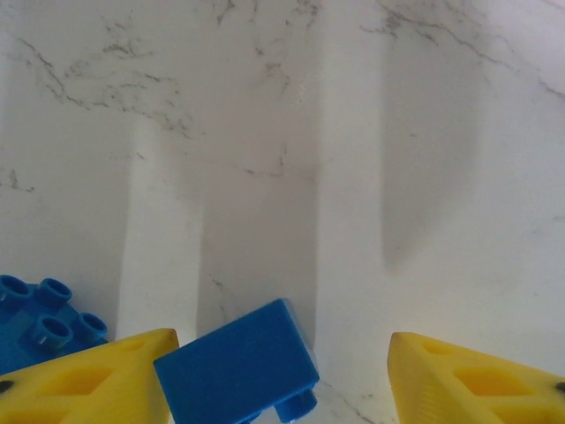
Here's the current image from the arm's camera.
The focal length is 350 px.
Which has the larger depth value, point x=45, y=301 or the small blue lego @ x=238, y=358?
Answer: point x=45, y=301
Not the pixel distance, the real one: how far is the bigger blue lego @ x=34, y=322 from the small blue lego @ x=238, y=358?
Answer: 5.2 centimetres
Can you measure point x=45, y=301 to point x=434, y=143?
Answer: 12.8 centimetres
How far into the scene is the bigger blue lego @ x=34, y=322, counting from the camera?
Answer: 8.3 centimetres
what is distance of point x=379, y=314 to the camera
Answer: 10.4 centimetres
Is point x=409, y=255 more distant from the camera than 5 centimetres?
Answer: yes
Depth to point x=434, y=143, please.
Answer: 11.5 centimetres
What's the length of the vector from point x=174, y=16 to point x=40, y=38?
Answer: 5.4 centimetres
